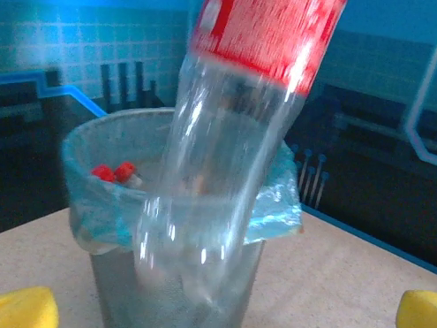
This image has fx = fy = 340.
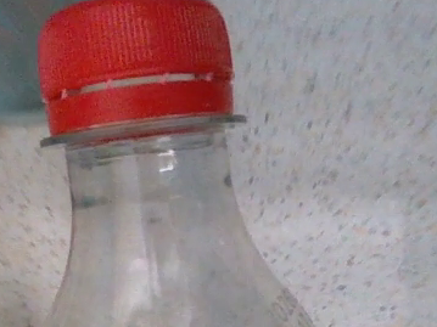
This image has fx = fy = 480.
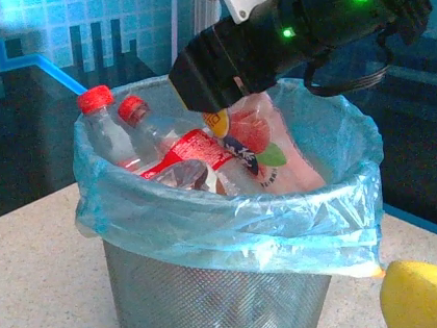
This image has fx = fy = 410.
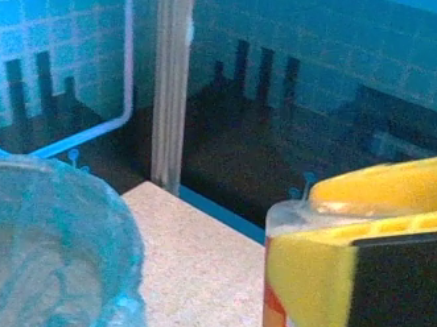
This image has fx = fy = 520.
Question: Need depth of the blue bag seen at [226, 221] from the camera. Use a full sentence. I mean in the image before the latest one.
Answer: From where the picture was taken, the blue bag seen at [226, 221] is about 25.9 centimeters away.

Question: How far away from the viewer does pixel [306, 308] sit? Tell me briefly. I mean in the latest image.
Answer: Pixel [306, 308] has a depth from the camera of 14.5 centimeters.

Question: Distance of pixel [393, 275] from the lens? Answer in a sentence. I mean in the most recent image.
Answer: The distance from the camera to pixel [393, 275] comes out to 12.6 centimeters.

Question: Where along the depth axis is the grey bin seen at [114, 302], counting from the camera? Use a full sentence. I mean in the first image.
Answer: From the lens, the grey bin seen at [114, 302] is about 39.9 centimeters away.

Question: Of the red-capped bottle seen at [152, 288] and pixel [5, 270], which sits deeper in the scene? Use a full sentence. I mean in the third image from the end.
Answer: Seen from the camera, of the red-capped bottle seen at [152, 288] and pixel [5, 270] the further one is pixel [5, 270].

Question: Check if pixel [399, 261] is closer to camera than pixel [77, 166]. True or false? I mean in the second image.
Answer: False.

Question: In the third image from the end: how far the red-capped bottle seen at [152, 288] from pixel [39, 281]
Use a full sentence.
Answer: The Euclidean distance from the red-capped bottle seen at [152, 288] to pixel [39, 281] measures 19.3 centimeters.

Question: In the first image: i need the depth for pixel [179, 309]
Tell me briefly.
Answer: Pixel [179, 309] has a depth from the camera of 37.9 centimeters.

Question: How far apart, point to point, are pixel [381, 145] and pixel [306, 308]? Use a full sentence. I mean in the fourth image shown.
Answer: The vector from pixel [381, 145] to pixel [306, 308] has a length of 57.9 centimeters.

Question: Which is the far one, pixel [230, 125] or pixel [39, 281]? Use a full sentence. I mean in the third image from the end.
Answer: Out of pixel [230, 125] and pixel [39, 281], the one further from the camera is pixel [39, 281].

